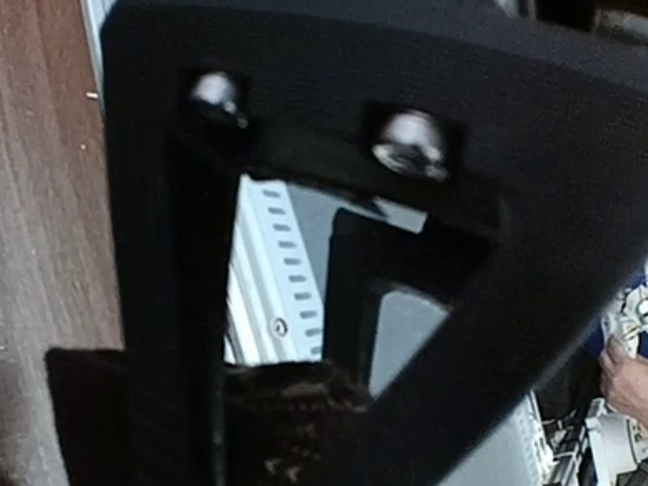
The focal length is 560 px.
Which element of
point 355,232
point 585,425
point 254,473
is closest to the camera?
point 254,473

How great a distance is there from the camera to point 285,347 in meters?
0.300

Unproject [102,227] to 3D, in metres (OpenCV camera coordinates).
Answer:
(-0.096, -0.009, 0.232)

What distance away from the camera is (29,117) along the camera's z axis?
0.715 feet

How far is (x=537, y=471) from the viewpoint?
0.611 metres

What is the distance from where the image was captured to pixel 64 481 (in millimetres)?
172

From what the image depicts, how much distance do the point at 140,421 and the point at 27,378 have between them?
14.4cm

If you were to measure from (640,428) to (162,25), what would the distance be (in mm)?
1022

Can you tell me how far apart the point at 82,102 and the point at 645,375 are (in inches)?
37.04

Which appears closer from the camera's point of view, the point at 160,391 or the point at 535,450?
the point at 160,391

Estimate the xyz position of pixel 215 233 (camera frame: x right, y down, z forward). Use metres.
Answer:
(-0.013, -0.001, 0.065)

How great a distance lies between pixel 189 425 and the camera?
0.061 m

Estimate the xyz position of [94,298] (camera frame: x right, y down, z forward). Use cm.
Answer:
(-9.4, 2.1, 21.5)

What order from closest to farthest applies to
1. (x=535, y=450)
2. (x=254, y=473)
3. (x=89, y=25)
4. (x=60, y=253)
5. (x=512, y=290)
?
(x=512, y=290) → (x=254, y=473) → (x=60, y=253) → (x=89, y=25) → (x=535, y=450)

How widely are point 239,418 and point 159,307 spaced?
0.69 inches

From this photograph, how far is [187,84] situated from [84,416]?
7.0 cm

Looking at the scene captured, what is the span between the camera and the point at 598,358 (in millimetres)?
906

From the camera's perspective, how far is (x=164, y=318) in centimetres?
6.1

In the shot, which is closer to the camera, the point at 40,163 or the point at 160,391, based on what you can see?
the point at 160,391

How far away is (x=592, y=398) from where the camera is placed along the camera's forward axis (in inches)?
34.60

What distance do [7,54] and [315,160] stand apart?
228mm

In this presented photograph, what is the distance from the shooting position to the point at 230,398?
0.068 metres

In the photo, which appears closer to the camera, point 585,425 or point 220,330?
point 220,330
